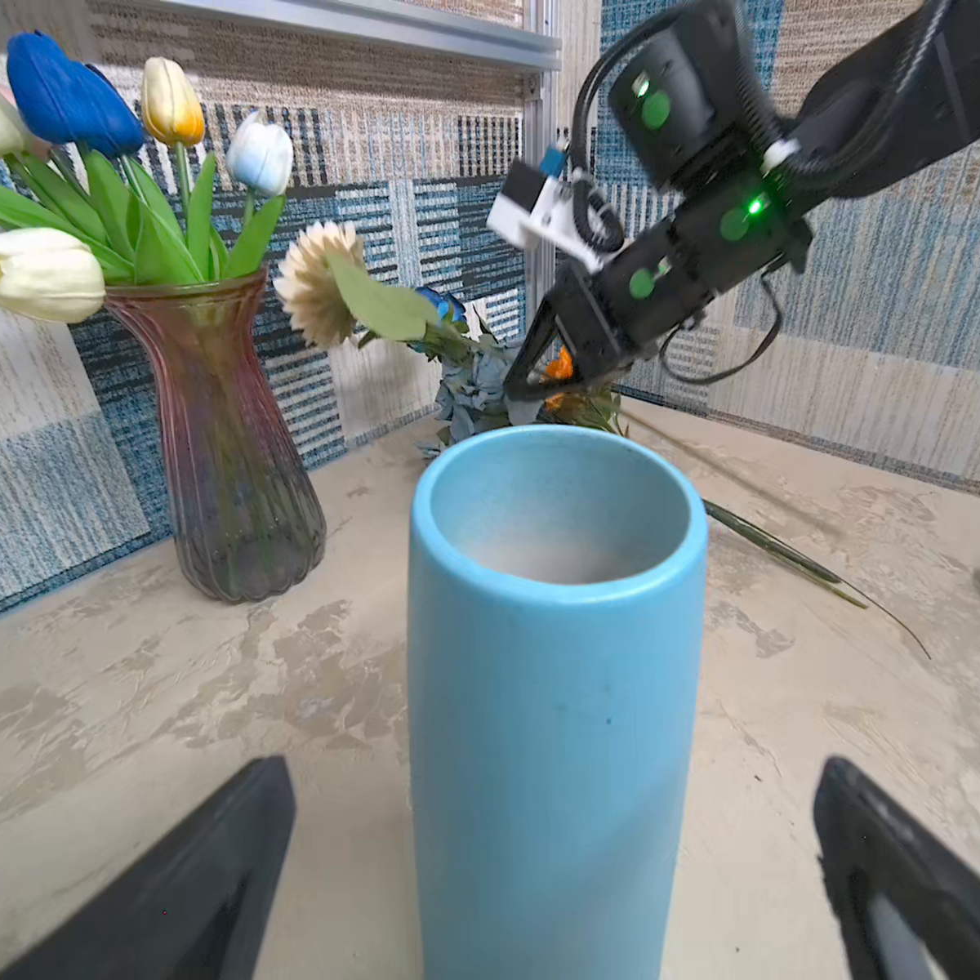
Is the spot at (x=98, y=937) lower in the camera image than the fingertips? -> yes
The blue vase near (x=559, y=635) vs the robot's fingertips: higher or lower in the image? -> higher
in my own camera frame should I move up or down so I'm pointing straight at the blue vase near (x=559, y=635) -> up
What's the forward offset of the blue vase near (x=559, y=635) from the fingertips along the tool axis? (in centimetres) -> 2
